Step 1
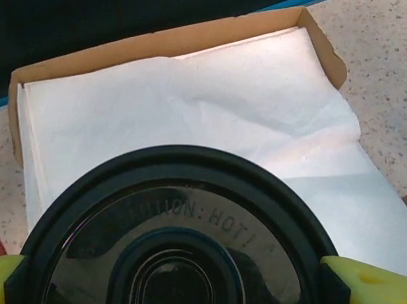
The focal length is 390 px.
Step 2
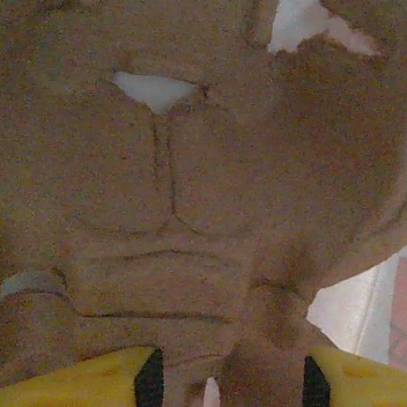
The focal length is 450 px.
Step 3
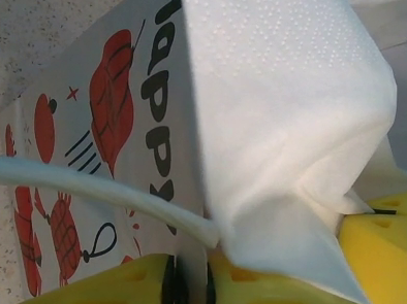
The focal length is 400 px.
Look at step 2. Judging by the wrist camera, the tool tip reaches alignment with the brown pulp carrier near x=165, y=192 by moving up.
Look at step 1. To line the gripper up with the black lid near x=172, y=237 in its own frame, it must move 0.3 inches up.
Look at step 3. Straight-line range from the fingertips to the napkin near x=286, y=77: 2.0 inches.
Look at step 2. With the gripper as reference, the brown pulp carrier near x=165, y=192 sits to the left.
